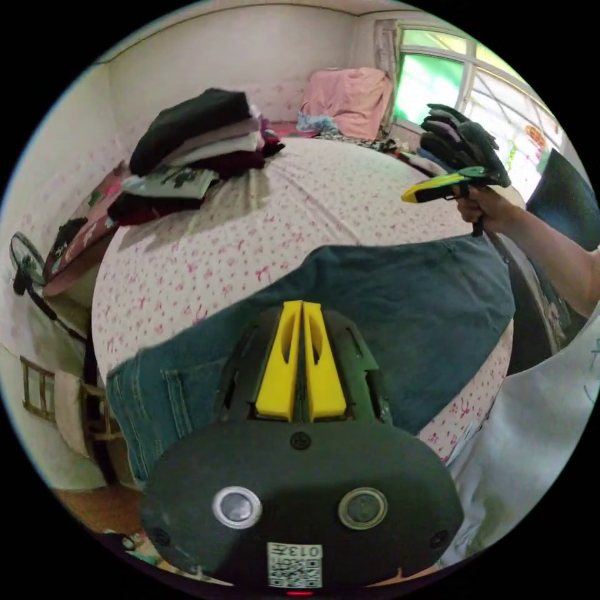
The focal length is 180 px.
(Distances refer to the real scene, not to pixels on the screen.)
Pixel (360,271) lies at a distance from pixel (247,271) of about 198 millimetres.
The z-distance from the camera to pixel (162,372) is 177 millimetres.
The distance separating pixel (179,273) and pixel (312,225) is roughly 299 millimetres.
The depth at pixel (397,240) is 359 millimetres.
